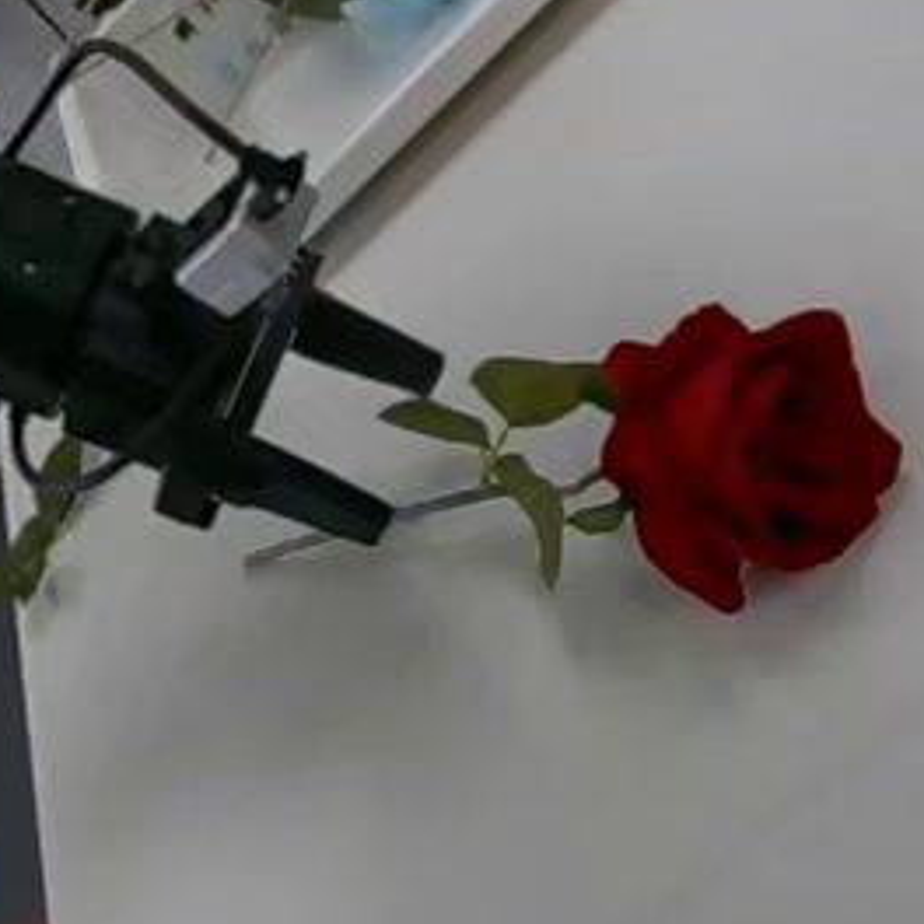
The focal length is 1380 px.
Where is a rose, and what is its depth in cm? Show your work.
Position in the image: (715, 442)
Edges: (690, 321), (800, 567)
Apparent size = sqrt((800 - 690)^2 + (567 - 321)^2) = 269 px
Physical size: about 8.2 cm
Distance = focal length * physical size / apparent size = 1380 * 8.2 / 269 = 42.1 cm
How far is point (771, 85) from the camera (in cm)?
57.3
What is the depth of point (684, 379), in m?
0.418
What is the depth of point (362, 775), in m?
0.509
